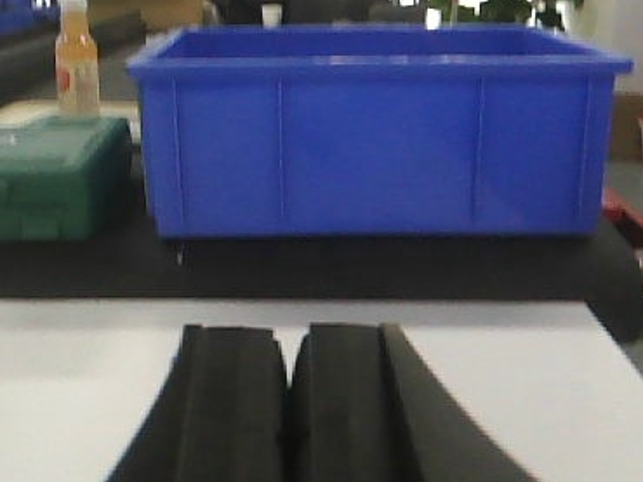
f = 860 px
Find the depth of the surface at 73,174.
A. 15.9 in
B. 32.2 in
B. 32.2 in
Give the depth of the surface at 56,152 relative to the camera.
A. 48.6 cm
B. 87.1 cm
B. 87.1 cm
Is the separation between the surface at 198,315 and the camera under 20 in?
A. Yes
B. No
B. No
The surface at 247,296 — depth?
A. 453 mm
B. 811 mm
B. 811 mm
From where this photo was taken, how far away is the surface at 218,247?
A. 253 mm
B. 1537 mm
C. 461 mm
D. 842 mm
D. 842 mm
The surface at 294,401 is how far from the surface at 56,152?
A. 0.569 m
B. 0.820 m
B. 0.820 m
